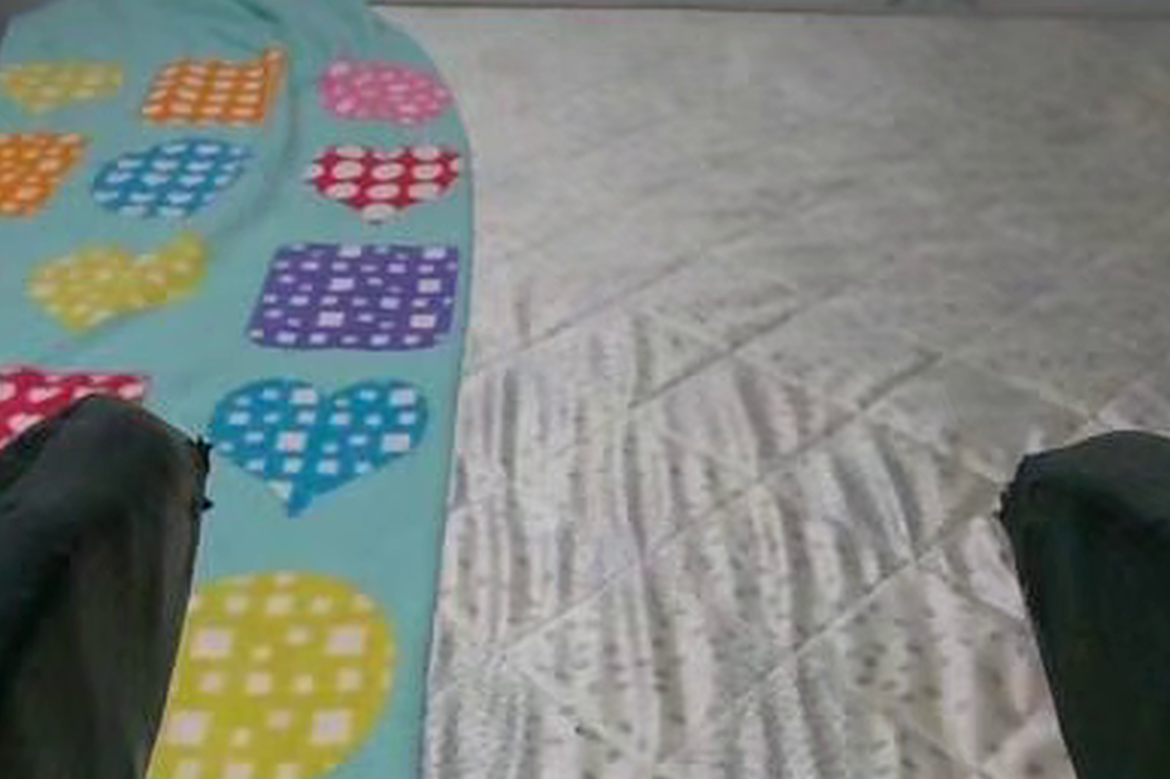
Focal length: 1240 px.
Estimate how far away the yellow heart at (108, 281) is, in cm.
82.9
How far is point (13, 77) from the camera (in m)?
1.087
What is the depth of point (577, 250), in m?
0.879
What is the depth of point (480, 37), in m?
1.212
